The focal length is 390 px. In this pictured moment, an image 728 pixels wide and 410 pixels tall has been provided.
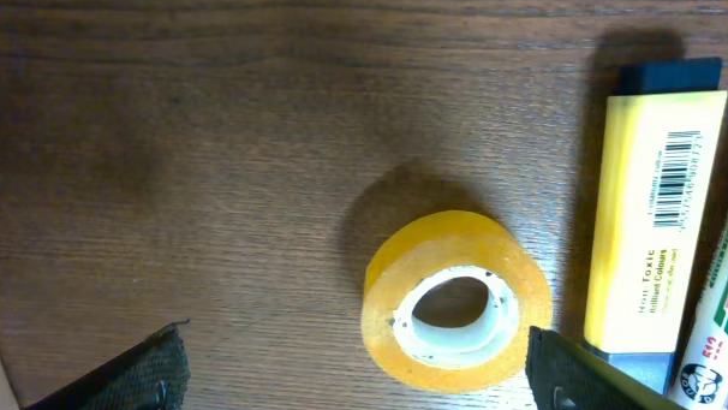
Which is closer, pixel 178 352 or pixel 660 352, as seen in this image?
pixel 178 352

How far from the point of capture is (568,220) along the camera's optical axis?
4.82 inches

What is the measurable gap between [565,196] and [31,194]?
17.3 cm

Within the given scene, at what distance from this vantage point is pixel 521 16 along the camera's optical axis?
0.347 feet

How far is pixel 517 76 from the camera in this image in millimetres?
110

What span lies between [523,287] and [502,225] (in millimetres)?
23

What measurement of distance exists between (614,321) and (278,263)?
105 mm

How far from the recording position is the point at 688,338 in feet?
0.422

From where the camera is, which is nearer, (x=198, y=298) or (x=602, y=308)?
(x=602, y=308)

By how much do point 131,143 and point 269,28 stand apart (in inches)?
2.24

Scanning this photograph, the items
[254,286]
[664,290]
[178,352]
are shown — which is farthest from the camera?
[254,286]

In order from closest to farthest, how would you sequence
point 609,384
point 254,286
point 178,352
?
point 609,384, point 178,352, point 254,286

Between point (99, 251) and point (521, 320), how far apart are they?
0.140 metres

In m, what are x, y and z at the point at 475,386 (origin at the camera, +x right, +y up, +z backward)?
(0.035, -0.057, -0.121)

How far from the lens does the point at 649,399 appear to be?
0.204 feet

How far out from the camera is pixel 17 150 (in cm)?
12.3

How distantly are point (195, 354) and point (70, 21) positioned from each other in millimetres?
116

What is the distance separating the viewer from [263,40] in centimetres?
11.0

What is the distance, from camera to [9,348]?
0.485 ft

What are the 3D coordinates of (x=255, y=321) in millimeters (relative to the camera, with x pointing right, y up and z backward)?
(-39, -42, -139)

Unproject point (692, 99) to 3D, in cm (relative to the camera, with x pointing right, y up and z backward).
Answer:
(8.1, 2.6, -9.6)

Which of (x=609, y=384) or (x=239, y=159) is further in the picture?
(x=239, y=159)

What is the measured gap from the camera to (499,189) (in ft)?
0.395
